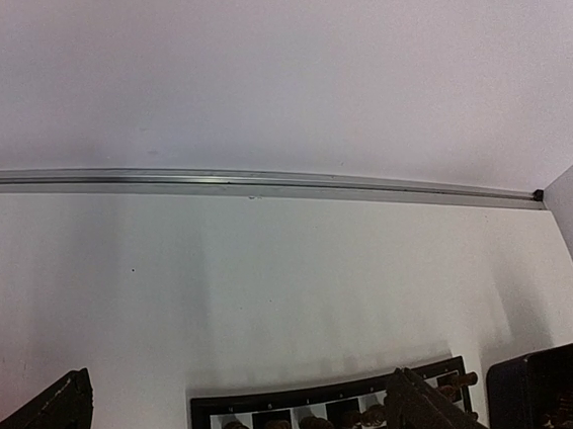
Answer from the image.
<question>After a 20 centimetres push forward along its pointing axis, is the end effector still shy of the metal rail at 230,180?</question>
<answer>Yes.</answer>
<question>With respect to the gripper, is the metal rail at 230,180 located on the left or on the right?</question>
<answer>Left.</answer>
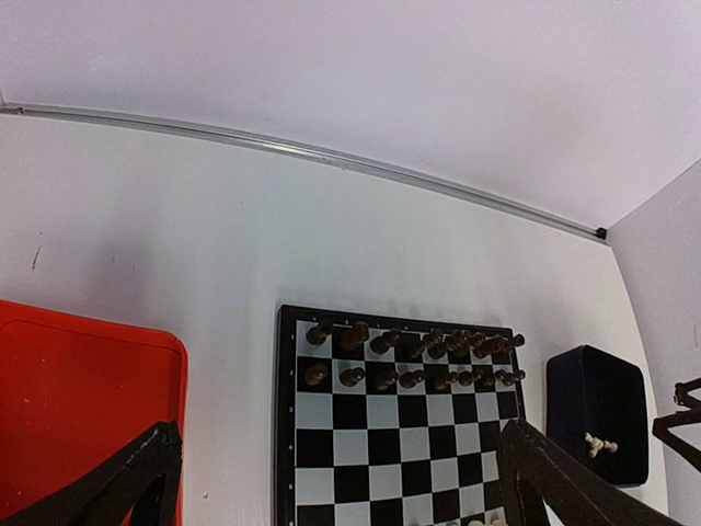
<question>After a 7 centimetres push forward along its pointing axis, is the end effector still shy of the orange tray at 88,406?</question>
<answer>Yes.</answer>
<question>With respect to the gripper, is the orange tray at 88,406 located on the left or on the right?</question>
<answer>Left.</answer>
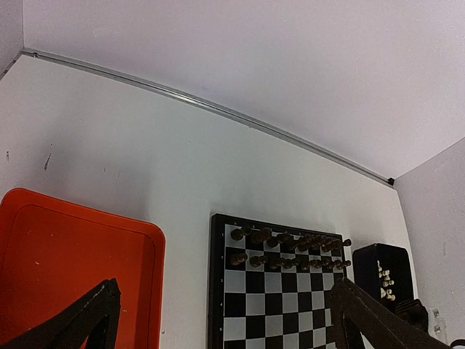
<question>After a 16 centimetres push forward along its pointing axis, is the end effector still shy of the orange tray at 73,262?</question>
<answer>No.</answer>
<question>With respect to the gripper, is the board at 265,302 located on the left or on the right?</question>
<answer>Right.</answer>
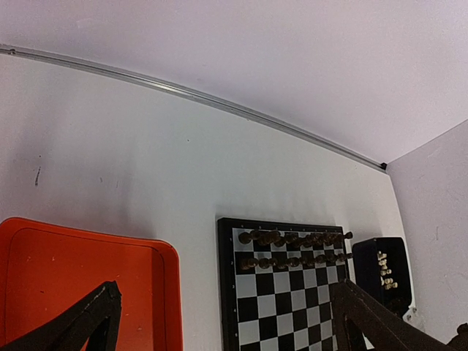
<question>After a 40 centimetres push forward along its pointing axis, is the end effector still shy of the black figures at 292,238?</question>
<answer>No.</answer>
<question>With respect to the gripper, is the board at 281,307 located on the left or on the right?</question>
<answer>Right.</answer>
